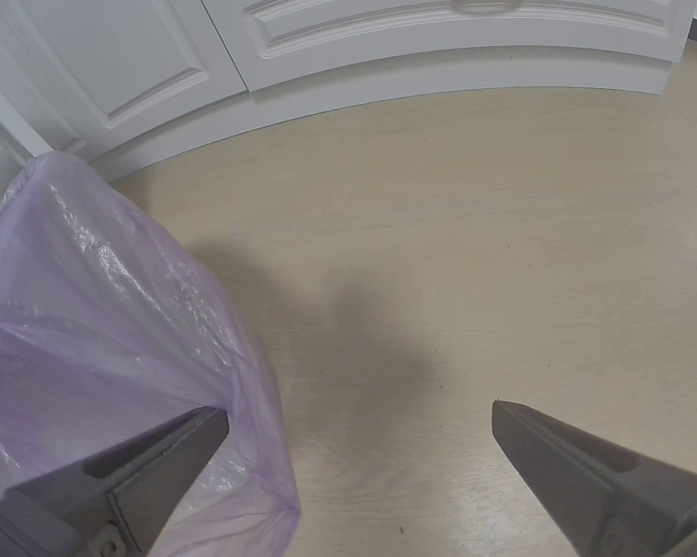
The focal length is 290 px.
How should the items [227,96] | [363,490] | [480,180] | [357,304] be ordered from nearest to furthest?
[363,490], [357,304], [480,180], [227,96]

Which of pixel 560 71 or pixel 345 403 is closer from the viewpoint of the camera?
pixel 345 403

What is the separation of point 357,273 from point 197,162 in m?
0.449

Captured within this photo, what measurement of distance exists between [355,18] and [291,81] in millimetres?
152

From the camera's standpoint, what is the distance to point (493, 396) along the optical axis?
21.4 centimetres

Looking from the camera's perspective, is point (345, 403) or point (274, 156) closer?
point (345, 403)

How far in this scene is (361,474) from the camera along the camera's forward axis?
0.700 ft

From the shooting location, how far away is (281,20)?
0.318 metres

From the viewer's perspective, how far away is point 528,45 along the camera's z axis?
31.1 cm

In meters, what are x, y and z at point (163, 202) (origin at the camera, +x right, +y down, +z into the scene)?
(-0.358, -0.143, 0.484)

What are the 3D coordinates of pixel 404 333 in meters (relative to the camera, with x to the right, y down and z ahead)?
(0.052, 0.051, 0.260)

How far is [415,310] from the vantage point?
267mm

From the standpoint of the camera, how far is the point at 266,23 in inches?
12.66

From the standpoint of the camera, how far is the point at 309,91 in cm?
43.9

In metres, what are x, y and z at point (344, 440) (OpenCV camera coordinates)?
(-0.004, 0.140, 0.230)

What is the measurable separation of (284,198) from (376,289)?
198mm

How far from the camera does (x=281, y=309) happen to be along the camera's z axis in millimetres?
307

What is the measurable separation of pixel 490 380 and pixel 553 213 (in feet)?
0.649

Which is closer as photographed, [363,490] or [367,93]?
[363,490]

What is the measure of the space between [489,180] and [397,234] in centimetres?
13.7

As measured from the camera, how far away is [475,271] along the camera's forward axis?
0.268 m

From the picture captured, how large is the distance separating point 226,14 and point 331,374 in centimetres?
50.4

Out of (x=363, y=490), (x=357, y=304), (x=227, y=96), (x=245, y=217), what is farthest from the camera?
(x=227, y=96)
